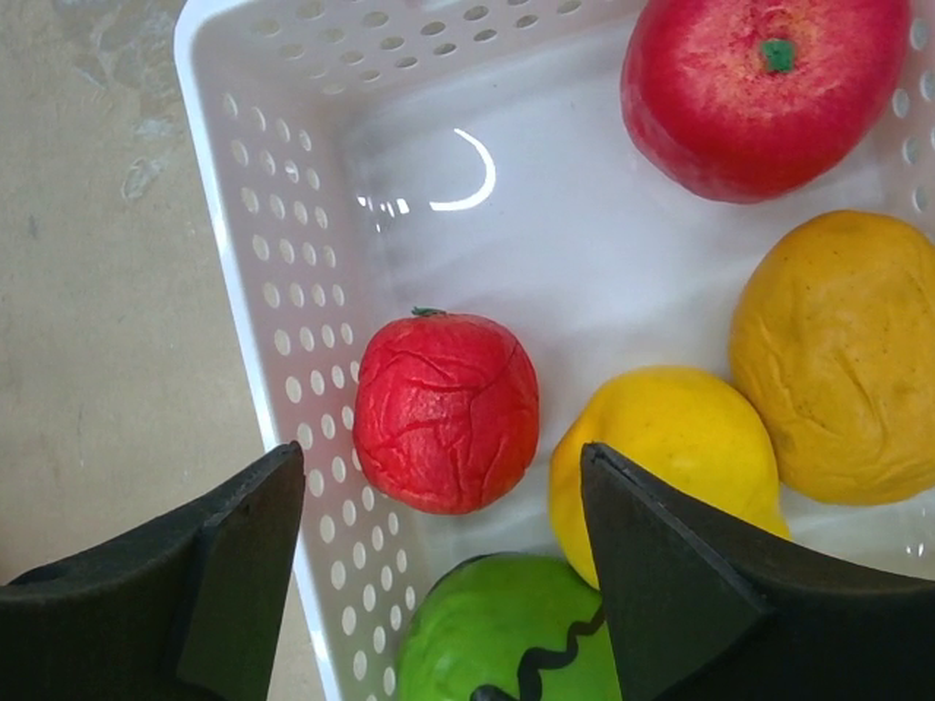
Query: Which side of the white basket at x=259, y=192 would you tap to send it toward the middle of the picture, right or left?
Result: Left
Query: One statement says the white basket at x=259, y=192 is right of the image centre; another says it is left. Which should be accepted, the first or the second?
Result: The second
